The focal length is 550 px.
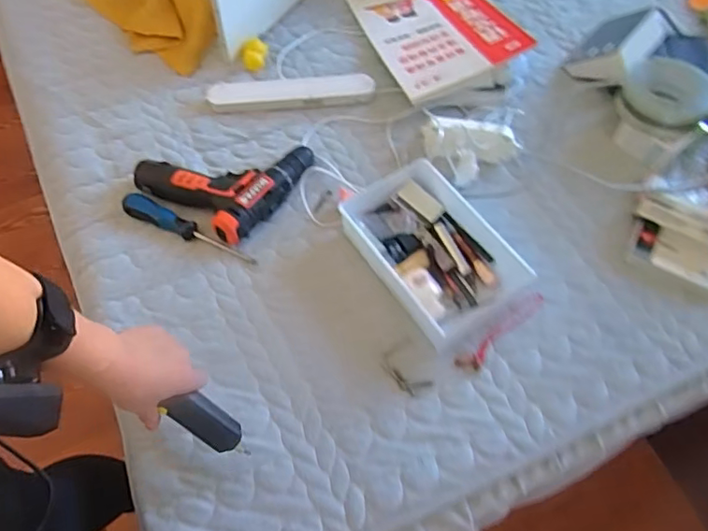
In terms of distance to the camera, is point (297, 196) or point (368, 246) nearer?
point (368, 246)

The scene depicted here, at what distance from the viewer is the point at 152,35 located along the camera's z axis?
2.905ft

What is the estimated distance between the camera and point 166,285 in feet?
2.297

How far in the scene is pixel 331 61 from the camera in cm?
90.7

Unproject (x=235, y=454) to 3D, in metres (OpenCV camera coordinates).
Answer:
(-0.132, 0.210, 0.609)

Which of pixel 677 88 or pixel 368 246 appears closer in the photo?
pixel 368 246

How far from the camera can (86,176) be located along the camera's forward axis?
30.74 inches

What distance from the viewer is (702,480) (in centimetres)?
140.8

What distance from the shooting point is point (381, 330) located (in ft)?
2.242

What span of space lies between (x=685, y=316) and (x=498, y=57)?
45.4 centimetres

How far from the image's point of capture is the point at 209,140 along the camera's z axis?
2.711ft

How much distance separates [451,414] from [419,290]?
15.3 centimetres

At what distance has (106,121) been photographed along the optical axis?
2.713ft

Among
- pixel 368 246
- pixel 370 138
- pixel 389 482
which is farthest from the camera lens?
pixel 370 138

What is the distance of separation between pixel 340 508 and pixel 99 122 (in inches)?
25.39

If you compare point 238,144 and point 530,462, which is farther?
point 238,144

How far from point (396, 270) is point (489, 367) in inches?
6.45

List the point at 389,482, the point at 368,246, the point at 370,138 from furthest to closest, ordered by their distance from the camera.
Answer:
the point at 370,138 → the point at 368,246 → the point at 389,482

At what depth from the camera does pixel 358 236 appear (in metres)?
0.693

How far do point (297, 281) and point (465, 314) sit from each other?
8.62 inches

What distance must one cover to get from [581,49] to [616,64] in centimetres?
10.9

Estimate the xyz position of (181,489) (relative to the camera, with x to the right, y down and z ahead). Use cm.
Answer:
(-18.5, 24.1, 59.1)

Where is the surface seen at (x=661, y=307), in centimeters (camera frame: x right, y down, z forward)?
(39.4, 5.3, 70.4)
